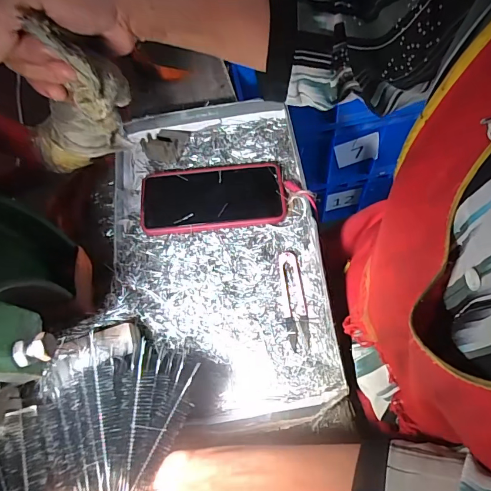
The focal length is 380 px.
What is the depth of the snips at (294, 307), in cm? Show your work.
Edge pixels: (285, 251), (298, 352)
Actual size parallel to the image plane ≈ 10.7 cm
Apparent size = sqrt((298 - 285)^2 + (352 - 251)^2) = 102 px
Depth = focal length * actual size / apparent size = 380 * 10.7 / 102 = 39.9 cm
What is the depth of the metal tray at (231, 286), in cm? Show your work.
Edge pixels: (192, 109), (251, 432)
Actual size parallel to the image plane ≈ 35.9 cm
Apparent size = sqrt((251 - 192)^2 + (432 - 109)^2) = 328 px
Depth = focal length * actual size / apparent size = 380 * 35.9 / 328 = 41.6 cm
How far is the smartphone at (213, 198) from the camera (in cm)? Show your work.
Edge pixels: (140, 206), (287, 193)
Actual size parallel to the image plane ≈ 16.9 cm
Apparent size = sqrt((287 - 140)^2 + (206 - 193)^2) = 148 px
Depth = focal length * actual size / apparent size = 380 * 16.9 / 148 = 43.4 cm
